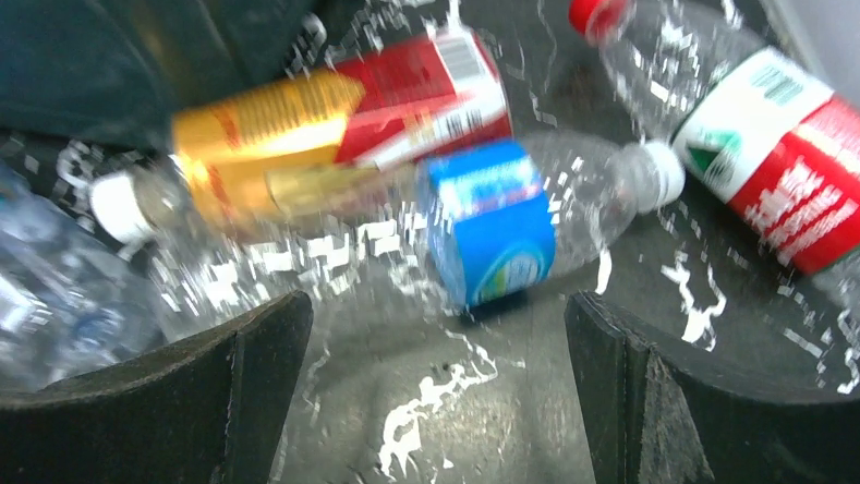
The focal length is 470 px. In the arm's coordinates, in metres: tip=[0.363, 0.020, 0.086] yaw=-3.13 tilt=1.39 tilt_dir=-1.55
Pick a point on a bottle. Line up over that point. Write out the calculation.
Bottle: pixel (790, 156)
Going straight down, the gripper lands at: (447, 363)
Error right in the image ≈ 0.149 m
Error up in the image ≈ 0.069 m
Image right, in the arm's axes = (cos(yaw), sin(yaw)) = (cos(-3.13), sin(-3.13)) = (-1.000, -0.012)
Image up, in the arm's axes = (-sin(yaw), cos(yaw)) = (0.012, -1.000)
Move = error right · image right + error up · image up = 0.149 · (-1.000, -0.012) + 0.069 · (0.012, -1.000) = (-0.148, -0.071) m
New position = tip + move = (0.363, 0.020) + (-0.148, -0.071) = (0.215, -0.051) m
Length of the move = √((-0.148)² + (-0.071)²) = 0.164 m
Lined up before moving (within 0.02 m)? 0.164 ≥ 0.02, so no
